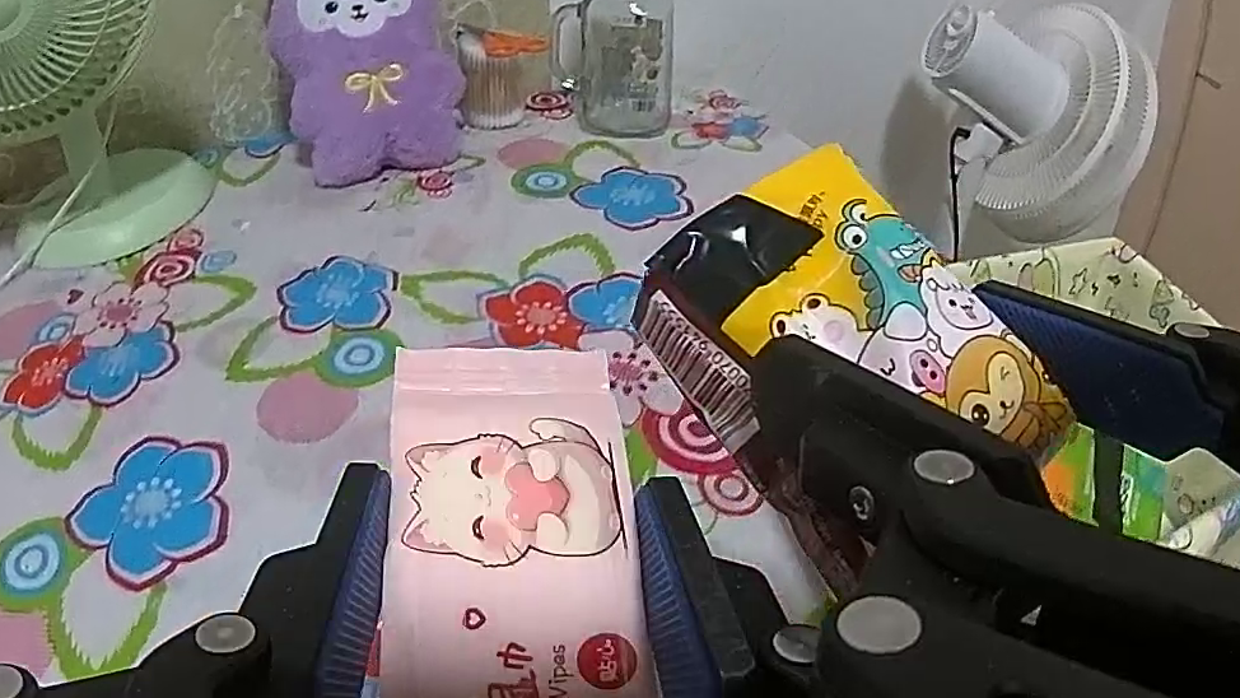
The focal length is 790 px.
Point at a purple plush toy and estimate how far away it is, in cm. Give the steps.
Location: (359, 50)
Endpoints: (287, 71), (436, 31)
Size in pixels = √((436 − 287)² + (71 − 31)²) = 154 px
True size ≈ 12.0 cm
Distance = focal length × true size ÷ size in pixels = 790 × 12.0 ÷ 154 = 61.6 cm
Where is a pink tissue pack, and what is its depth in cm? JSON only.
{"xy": [514, 665], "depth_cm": 10.1}
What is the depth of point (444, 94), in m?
0.599
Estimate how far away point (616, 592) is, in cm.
10.9
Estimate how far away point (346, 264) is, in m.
0.494
